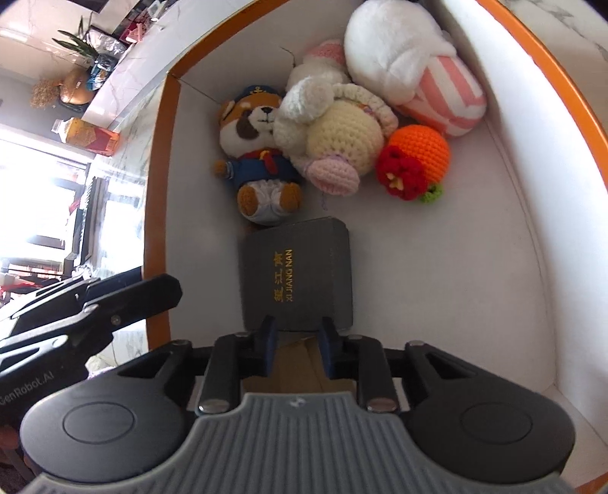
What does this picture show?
A black gripper reaches into a white container with an orange rim that holds several soft toys and a dark box with gold lettering.
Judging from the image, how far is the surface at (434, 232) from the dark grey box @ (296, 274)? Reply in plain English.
In the real scene, the surface at (434, 232) and the dark grey box @ (296, 274) are separated by 3.8 in, point to point.
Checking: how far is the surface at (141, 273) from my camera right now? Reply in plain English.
From the lens, the surface at (141, 273) is about 5.9 in away.
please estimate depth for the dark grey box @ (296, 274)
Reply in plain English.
Seen from the camera, the dark grey box @ (296, 274) lies at a depth of 7.3 in.
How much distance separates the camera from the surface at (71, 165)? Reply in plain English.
The surface at (71, 165) sits 81.9 in from the camera.
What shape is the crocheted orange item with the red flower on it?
It is roughly round, like a ball.
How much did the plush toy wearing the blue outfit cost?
The photo can't show what the toy cost, so I can't tell.
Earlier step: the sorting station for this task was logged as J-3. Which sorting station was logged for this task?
The logged sorting station was J-3.
